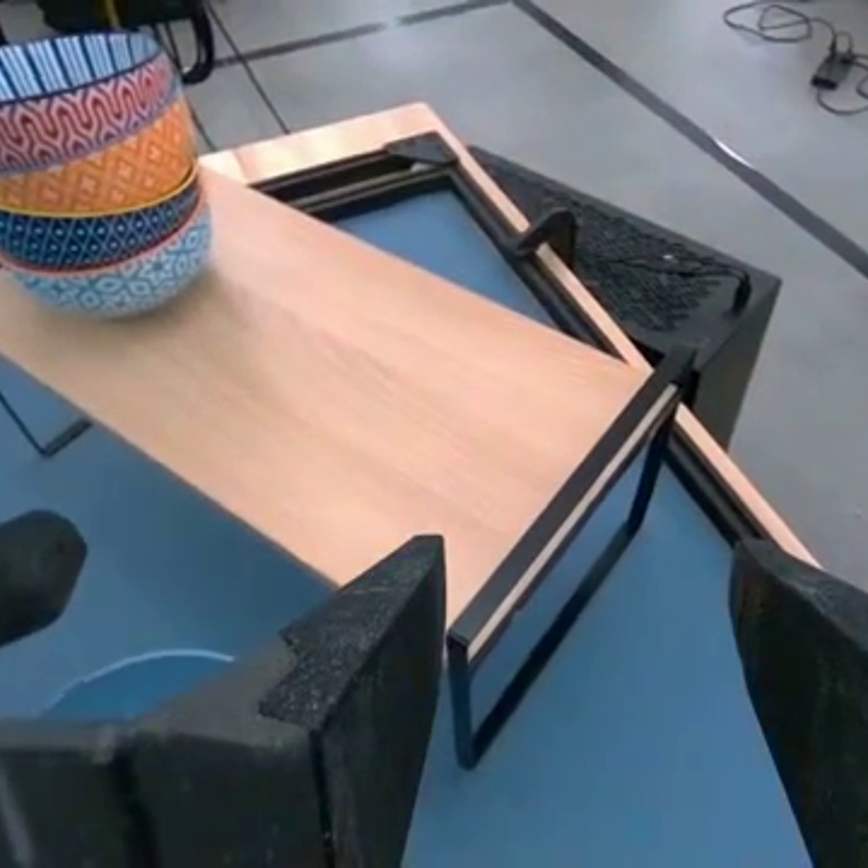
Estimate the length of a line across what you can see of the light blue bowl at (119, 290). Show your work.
Real size ≈ 9.2 cm
Opposite edges: (40, 298), (209, 248)
Apparent size = √((209 − 40)² + (298 − 248)²) = 176 px
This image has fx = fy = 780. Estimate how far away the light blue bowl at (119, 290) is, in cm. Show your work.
Depth = focal length × real size ÷ apparent size = 780 × 9.2 ÷ 176 = 40.8 cm
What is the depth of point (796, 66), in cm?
330.5
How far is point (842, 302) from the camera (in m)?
2.213
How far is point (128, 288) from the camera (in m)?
0.423
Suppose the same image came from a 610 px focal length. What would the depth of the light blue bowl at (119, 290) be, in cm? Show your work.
Depth = focal length × real size ÷ apparent size = 610 × 9.2 ÷ 176 = 31.9 cm
